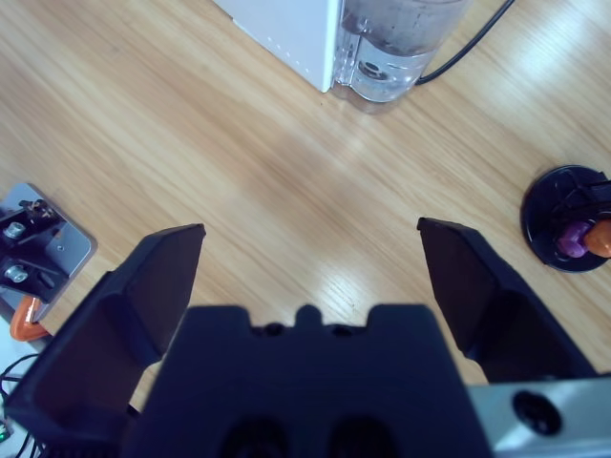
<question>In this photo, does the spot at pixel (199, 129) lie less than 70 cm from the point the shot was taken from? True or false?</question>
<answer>true</answer>
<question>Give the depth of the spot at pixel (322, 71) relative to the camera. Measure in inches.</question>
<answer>10.1 in</answer>
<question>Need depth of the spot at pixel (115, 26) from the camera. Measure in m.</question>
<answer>0.297 m</answer>
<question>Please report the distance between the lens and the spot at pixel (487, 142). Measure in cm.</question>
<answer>29.4 cm</answer>
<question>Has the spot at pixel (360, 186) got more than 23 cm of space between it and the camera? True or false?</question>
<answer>true</answer>
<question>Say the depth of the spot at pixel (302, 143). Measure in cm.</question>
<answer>29.5 cm</answer>
